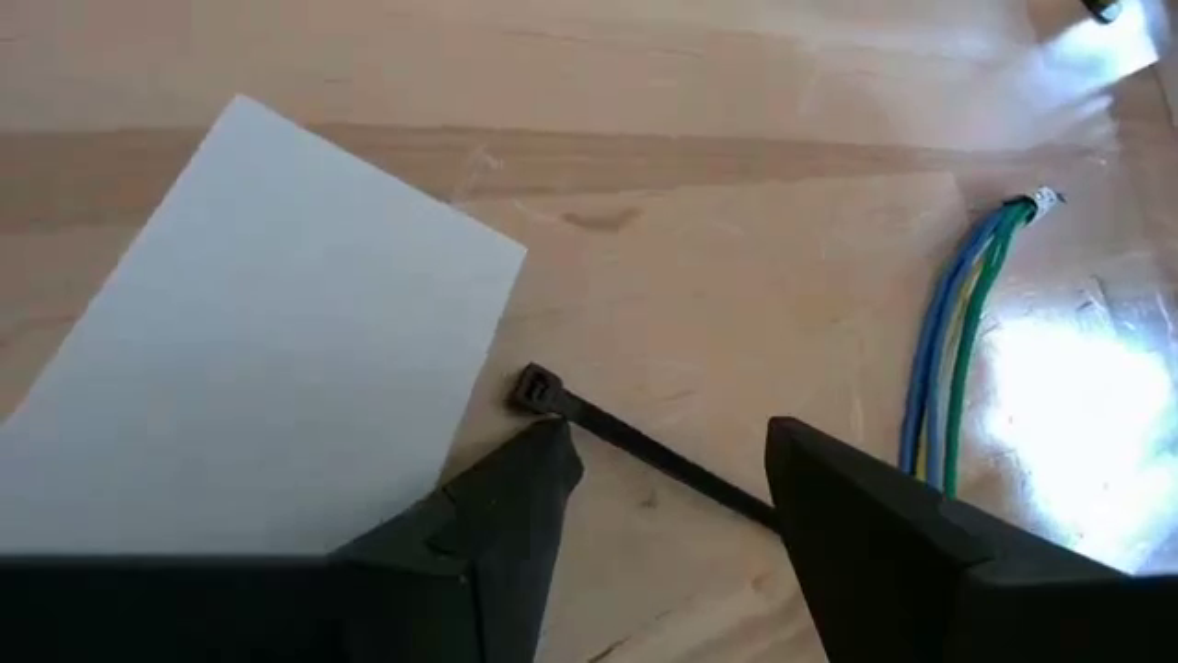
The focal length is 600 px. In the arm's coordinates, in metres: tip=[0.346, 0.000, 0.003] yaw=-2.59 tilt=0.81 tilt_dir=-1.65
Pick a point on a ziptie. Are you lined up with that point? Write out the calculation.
Ziptie: pixel (634, 448)
Spot straight below the gripper: (635, 442)
Offset right in the picture ≈ -0.001 m
Offset up in the picture ≈ -0.001 m
Picture right, in the arm's axes = (cos(yaw), sin(yaw)) = (cos(-2.59), sin(-2.59)) = (-0.852, -0.524)
Picture up, in the arm's axes = (-sin(yaw), cos(yaw)) = (0.524, -0.852)
Move = offset right × picture right + offset up × picture up = -0.001 × (-0.852, -0.524) + (-0.001) × (0.524, -0.852) = (0.000, 0.001) m
Target = tip + move = (0.346, 0.000) + (0.000, 0.001) = (0.346, 0.001) m
Length of the move = √(0.000² + 0.001²) = 0.001 m
Lined up (within 0.02 m)? 0.001 < 0.02, so yes
